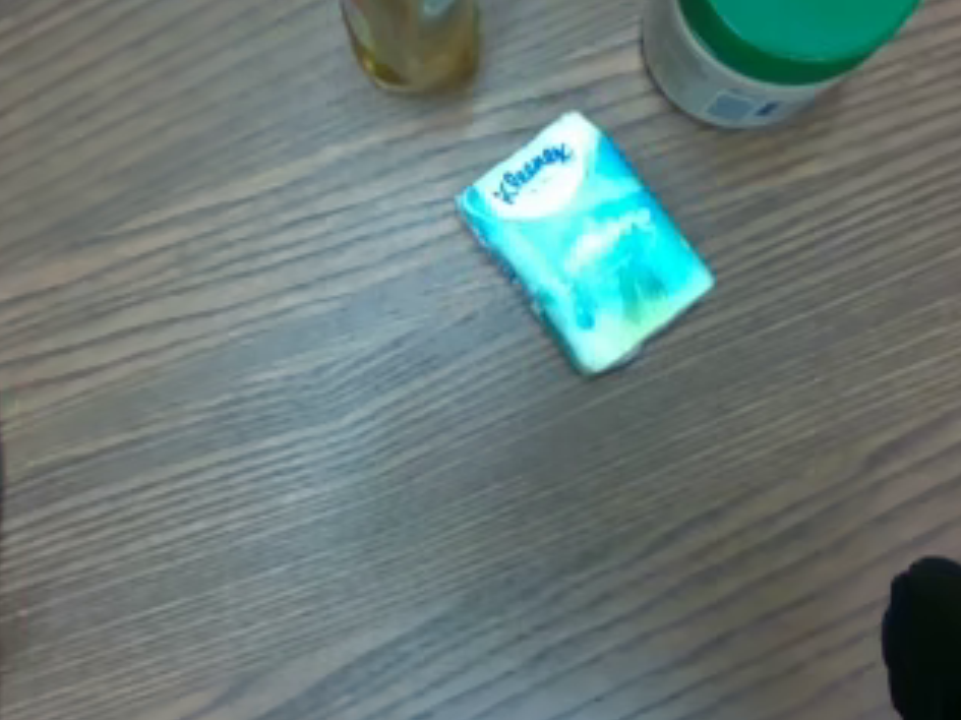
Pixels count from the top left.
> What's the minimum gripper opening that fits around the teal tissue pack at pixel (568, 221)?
~2.0 in
